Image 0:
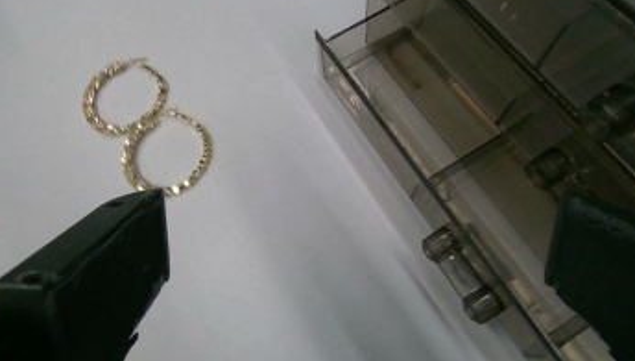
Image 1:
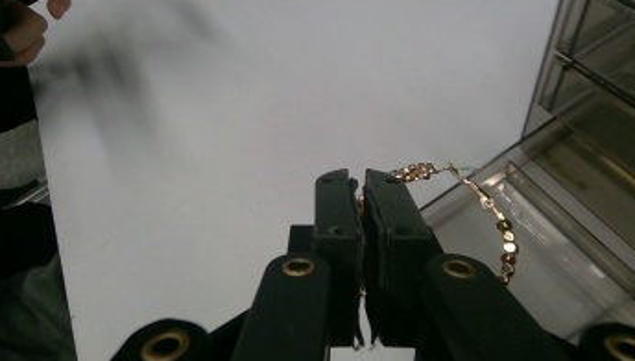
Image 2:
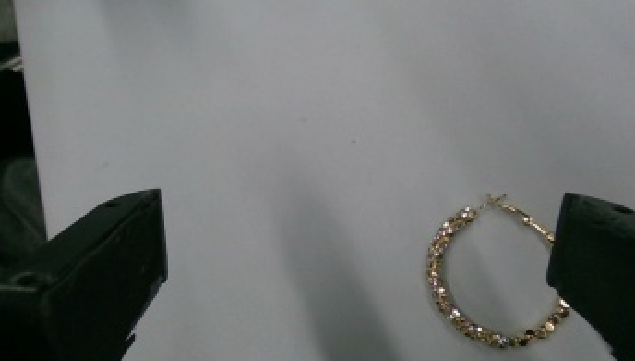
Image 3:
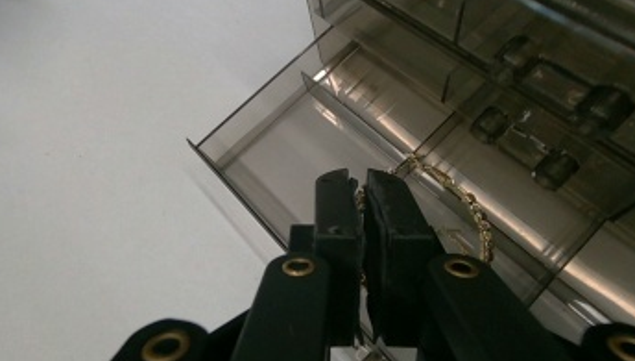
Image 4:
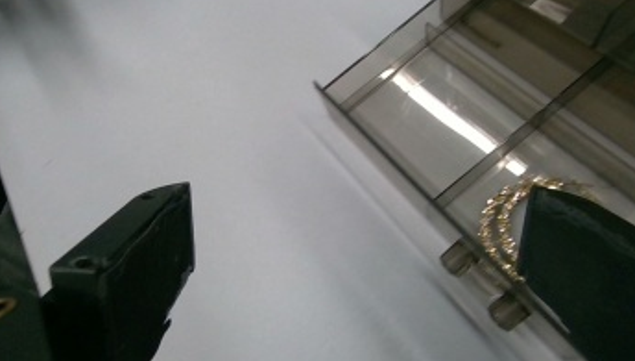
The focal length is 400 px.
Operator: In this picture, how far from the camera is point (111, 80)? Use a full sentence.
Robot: Relative to the camera, point (111, 80) sits at a depth of 27.6 cm.
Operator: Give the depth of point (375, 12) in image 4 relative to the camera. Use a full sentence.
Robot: Point (375, 12) in image 4 has a depth from the camera of 23.9 cm.
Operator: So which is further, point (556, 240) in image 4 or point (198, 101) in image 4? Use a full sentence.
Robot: Of point (556, 240) in image 4 and point (198, 101) in image 4, the one with the larger depth is point (198, 101) in image 4.
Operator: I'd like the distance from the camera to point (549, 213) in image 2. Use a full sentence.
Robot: Point (549, 213) in image 2 sits 13.0 cm from the camera.
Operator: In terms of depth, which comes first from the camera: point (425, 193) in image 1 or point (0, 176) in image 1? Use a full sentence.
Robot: Comparing point (425, 193) in image 1 with point (0, 176) in image 1, the nearer to the camera is point (425, 193) in image 1.
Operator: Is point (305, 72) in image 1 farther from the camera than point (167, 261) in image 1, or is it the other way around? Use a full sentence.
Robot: For point (305, 72) in image 1 versus point (167, 261) in image 1, the deeper object is point (305, 72) in image 1.
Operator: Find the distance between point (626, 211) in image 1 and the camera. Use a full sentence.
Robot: From the lens, point (626, 211) in image 1 is about 18.7 cm away.
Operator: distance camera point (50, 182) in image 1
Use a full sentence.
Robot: The camera depth at point (50, 182) in image 1 is 30.9 cm.
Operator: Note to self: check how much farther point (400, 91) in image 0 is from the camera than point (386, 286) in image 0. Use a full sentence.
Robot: How much farther point (400, 91) in image 0 is than point (386, 286) in image 0 from the camera: 3.0 cm.
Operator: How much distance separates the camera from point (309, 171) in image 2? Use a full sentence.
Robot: Looking through the camera, point (309, 171) in image 2 is about 15.3 cm away.
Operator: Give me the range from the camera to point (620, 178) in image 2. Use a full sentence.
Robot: The z-distance from the camera to point (620, 178) in image 2 is 12.9 cm.
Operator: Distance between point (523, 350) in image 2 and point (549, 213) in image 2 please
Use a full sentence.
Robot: The segment joining point (523, 350) in image 2 and point (549, 213) in image 2 has a length of 4.3 cm.
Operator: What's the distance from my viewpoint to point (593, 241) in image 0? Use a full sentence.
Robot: The z-distance from the camera to point (593, 241) in image 0 is 7.5 cm.
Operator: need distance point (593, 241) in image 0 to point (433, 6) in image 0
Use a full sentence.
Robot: As the crow flies, point (593, 241) in image 0 to point (433, 6) in image 0 is 9.8 cm.
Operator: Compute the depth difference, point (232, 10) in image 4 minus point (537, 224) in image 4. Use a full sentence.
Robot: Seen from the camera, point (232, 10) in image 4 lies further off than point (537, 224) in image 4 by about 18.5 cm.
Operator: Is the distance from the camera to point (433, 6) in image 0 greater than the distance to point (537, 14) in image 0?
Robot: yes
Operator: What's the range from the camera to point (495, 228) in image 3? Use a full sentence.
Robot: The distance from the camera to point (495, 228) in image 3 is 17.6 cm.
